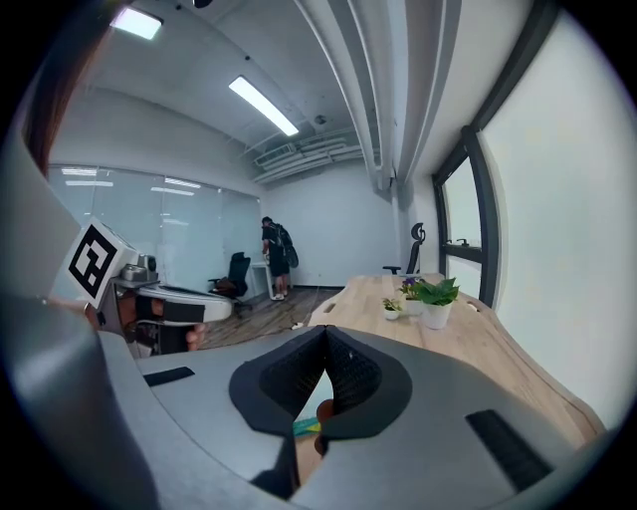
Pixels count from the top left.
1. Give the 3D distance separating the spot at x=323, y=243 and the spot at x=311, y=187. I need it in feet. Roughly is fine. Answer in a sentence.
The spot at x=323, y=243 and the spot at x=311, y=187 are 4 feet apart.
2. depth from camera for the spot at x=323, y=243
I need it in feet. Roughly is fine. Answer in a sentence.
Looking through the camera, the spot at x=323, y=243 is about 11 feet away.
3. Say the depth of the spot at x=334, y=154. I need it in feet. Roughly is fine. Answer in a sentence.
The depth of the spot at x=334, y=154 is 9 feet.
